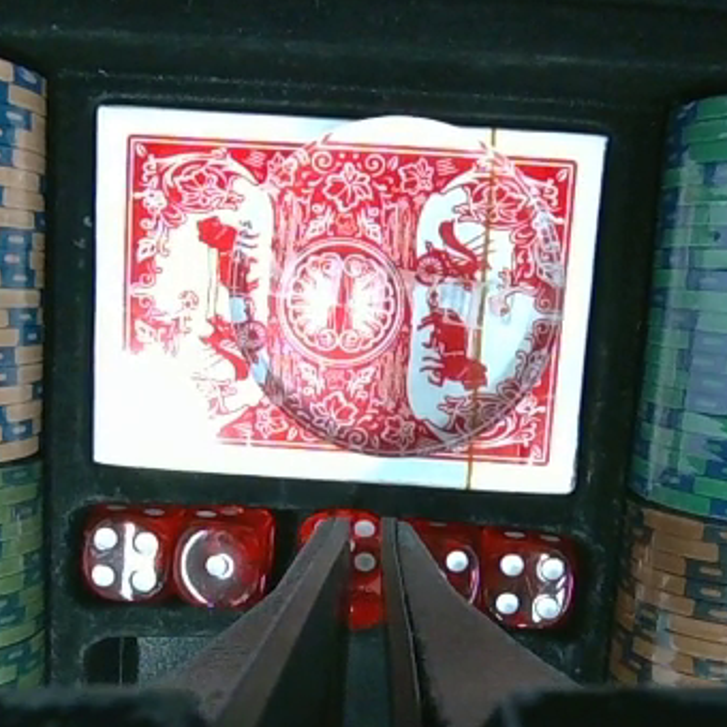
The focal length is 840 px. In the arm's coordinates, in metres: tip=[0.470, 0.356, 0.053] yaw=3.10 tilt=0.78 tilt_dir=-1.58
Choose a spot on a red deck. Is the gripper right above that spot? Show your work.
Red deck: pixel (347, 291)
Going straight down, the gripper lands at: (364, 533)
Offset right in the picture: about -0.003 m
Offset up in the picture: about 0.044 m
Picture right, in the arm's axes = (cos(yaw), sin(yaw)) = (cos(3.10), sin(3.10)) = (-0.999, 0.042)
Picture up, in the arm's axes = (-sin(yaw), cos(yaw)) = (-0.042, -0.999)
Move = offset right * picture right + offset up * picture up = -0.003 * (-0.999, 0.042) + 0.044 * (-0.042, -0.999) = (0.001, -0.044) m
Goal = tip + move = (0.470, 0.356) + (0.001, -0.044) = (0.471, 0.312) m
Length of the move = sqrt(0.001^2 + (-0.044)^2) = 0.044 m
Lined up (within 0.02 m)? 0.044 >= 0.02, so no
